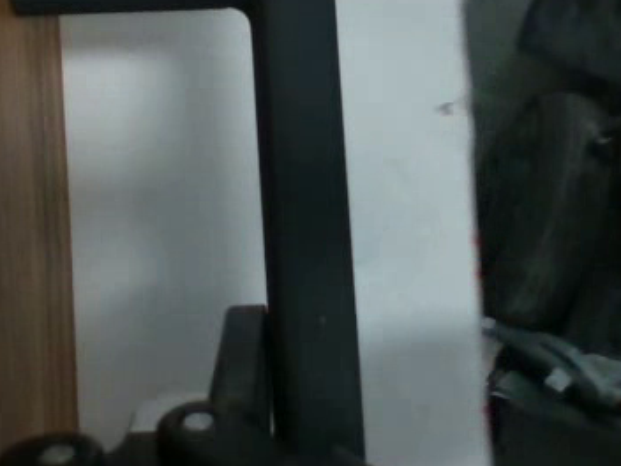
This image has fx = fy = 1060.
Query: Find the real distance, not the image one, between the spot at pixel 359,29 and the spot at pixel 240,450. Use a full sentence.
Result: The segment joining the spot at pixel 359,29 and the spot at pixel 240,450 has a length of 13.4 centimetres.
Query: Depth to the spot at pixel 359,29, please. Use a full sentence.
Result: The camera is separated from the spot at pixel 359,29 by 23.8 centimetres.
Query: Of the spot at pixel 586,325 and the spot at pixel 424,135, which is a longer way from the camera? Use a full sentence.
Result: Between the spot at pixel 586,325 and the spot at pixel 424,135, the more distant from the lens is the spot at pixel 586,325.
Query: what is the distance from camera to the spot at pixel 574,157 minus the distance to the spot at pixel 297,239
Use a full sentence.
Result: The range offset of the spot at pixel 574,157 beyond the spot at pixel 297,239 is 42.2 centimetres.
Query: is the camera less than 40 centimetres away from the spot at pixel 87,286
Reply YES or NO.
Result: YES.
